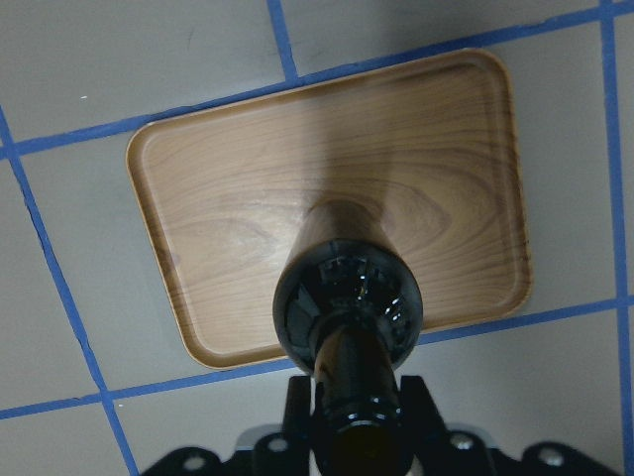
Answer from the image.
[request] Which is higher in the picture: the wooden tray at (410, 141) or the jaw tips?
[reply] In the picture, the wooden tray at (410, 141) appears higher than the jaw tips.
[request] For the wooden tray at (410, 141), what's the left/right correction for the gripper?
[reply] From here, 0.061 metres right.
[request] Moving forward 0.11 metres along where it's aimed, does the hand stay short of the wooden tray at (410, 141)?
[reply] yes
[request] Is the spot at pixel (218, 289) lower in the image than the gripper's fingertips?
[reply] No.
